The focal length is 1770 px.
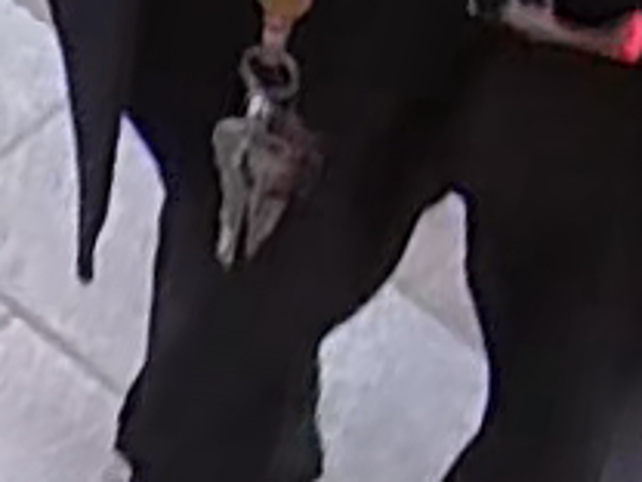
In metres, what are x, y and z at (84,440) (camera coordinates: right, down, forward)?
(-0.185, 0.157, 1.376)

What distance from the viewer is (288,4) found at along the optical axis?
26.28 inches

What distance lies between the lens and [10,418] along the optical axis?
1382 millimetres

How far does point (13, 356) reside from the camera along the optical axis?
4.684ft

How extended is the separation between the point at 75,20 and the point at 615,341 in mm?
275

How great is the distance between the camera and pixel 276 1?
2.193 feet

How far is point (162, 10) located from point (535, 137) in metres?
0.156

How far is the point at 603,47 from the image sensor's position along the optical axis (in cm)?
60.8

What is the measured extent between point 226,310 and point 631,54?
1.509 feet

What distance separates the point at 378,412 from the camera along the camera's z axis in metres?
1.454

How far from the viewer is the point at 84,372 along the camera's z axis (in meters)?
1.422

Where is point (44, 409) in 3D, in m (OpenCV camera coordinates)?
(-0.220, 0.134, 1.394)

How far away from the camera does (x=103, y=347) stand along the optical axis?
56.56 inches

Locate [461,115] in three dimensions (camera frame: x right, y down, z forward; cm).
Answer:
(5.6, -5.0, 72.0)

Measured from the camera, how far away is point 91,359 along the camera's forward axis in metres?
1.432

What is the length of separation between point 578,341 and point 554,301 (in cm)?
3.1
